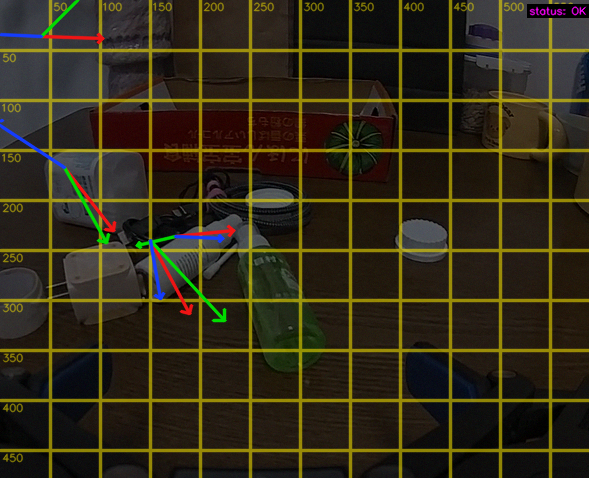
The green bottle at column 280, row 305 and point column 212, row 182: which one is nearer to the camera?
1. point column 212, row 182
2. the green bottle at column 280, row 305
2.
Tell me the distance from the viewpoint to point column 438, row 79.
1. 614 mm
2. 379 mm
1.
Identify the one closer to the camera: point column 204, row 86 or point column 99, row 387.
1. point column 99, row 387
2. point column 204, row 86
1.
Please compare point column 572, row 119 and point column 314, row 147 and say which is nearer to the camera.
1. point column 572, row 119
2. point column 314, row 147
2.
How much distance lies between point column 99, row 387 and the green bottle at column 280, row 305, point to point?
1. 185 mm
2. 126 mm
2.
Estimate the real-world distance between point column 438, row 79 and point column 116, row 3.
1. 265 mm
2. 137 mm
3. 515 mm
3.
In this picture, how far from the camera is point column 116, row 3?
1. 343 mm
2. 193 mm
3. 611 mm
3.
